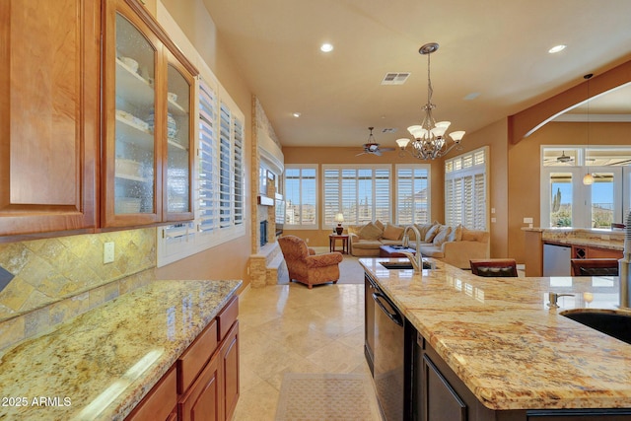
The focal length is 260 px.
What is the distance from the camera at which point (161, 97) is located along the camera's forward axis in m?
1.34

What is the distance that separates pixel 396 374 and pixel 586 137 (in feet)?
25.3

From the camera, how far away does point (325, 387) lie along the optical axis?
1995 millimetres

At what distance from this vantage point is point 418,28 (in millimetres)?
2926

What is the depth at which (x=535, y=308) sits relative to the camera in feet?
3.80

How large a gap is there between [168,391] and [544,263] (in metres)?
5.16

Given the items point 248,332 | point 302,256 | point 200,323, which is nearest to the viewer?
point 200,323

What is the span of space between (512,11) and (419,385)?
11.7 feet

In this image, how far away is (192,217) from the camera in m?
1.69

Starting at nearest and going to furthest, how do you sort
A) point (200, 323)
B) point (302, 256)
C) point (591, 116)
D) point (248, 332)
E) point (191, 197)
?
point (200, 323) → point (191, 197) → point (248, 332) → point (302, 256) → point (591, 116)

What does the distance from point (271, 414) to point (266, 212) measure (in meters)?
4.71

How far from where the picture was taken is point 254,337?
275 centimetres

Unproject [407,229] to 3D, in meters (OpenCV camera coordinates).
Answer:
(0.73, 0.15, 2.08)

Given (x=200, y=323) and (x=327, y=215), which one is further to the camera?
(x=327, y=215)

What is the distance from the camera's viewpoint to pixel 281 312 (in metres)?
3.42

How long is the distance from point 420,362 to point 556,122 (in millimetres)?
7395

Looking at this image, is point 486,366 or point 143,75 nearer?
point 486,366

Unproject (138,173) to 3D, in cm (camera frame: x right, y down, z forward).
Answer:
(-84, -18, 124)

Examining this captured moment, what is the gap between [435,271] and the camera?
1.83 metres

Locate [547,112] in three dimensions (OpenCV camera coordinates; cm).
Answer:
(433, -182, 490)

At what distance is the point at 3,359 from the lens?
84 centimetres

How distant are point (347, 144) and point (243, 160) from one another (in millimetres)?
4815

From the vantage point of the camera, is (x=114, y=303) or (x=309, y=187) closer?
(x=114, y=303)
